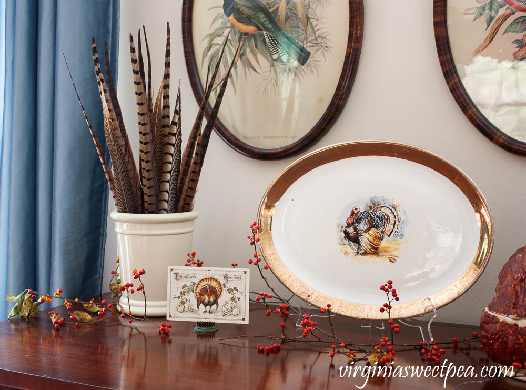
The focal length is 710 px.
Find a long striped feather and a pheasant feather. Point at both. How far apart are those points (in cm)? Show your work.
Long striped feather: pixel (163, 109), depth ≈ 130.4 cm
Pheasant feather: pixel (144, 133), depth ≈ 124.4 cm
Gap in the image plane ≈ 5.5 cm
Depth gap = 130.4 - 124.4 = 6.0 cm
Straight-line distance = √(gap in the image plane² + depth gap²) = √(5.5² + 6.0²) = 8.1 cm
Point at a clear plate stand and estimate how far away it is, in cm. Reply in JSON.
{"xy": [379, 325], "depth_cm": 121.7}
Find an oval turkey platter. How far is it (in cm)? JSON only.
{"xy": [374, 229], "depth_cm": 119.5}
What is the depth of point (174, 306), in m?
1.18
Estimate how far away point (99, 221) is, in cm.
149.4
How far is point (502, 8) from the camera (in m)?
1.22
